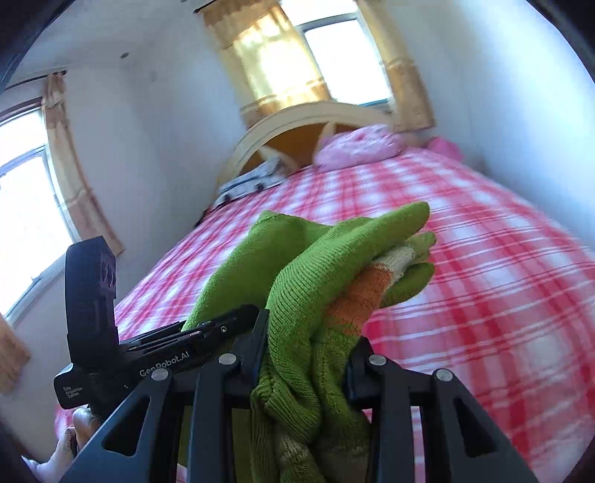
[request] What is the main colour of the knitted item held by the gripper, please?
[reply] The knitted item is mainly green.
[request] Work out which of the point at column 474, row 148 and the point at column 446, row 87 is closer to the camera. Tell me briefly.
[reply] It looks like the point at column 446, row 87 is nearer.
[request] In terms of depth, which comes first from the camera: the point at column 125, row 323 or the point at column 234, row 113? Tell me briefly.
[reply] the point at column 125, row 323
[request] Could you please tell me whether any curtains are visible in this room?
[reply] Yes, there are curtains.
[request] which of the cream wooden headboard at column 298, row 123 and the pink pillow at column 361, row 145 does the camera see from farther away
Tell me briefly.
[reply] It's the cream wooden headboard.
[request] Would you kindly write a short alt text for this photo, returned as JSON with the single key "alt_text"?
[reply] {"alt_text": "A gripper holding a knitted item in front of a checked bed in a bright bedroom"}
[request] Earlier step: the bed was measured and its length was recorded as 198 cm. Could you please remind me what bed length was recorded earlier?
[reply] 198 cm
